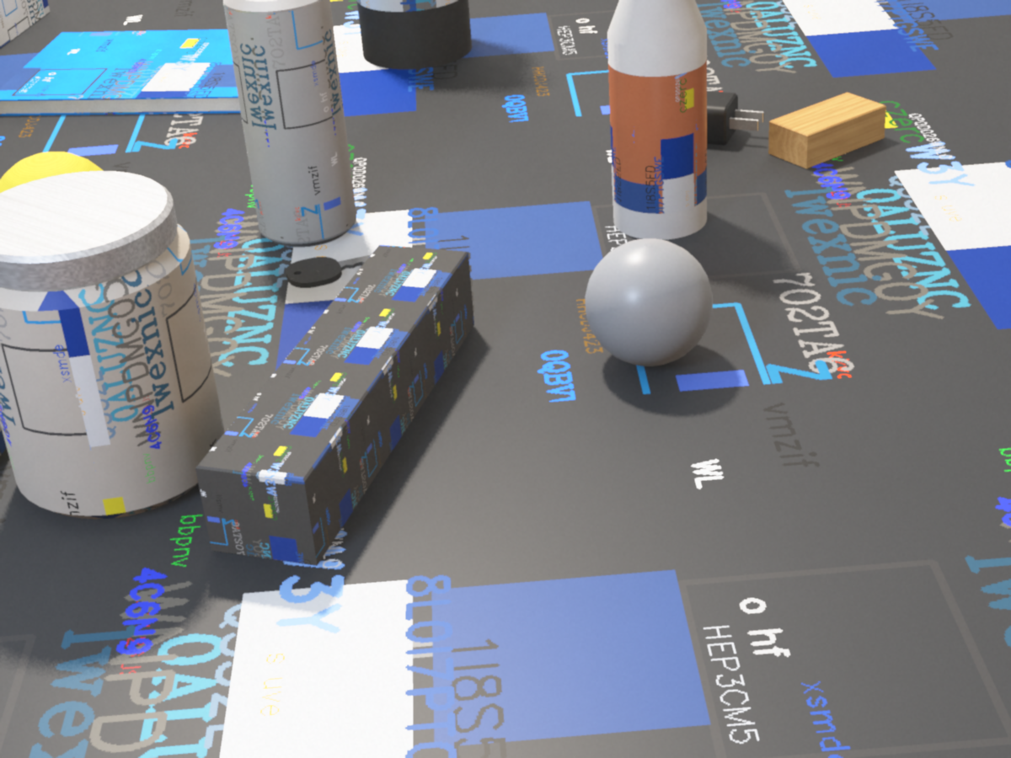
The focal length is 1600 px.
point-to-point distance the jar @ (102,346)–the block @ (826,130): 45.9 cm
the jar @ (102,346) compared to the block @ (826,130), nearer: the jar
distance from camera to the ball @ (649,302): 68.6 cm
3D dist the key @ (319,270) to the ball @ (649,302): 20.7 cm
the key @ (319,270) depth beyond the surface at (23,277): 23.1 cm
the surface at (218,595) range from camera: 59.9 cm
sensor-to-surface at (751,118) distance: 93.7 cm
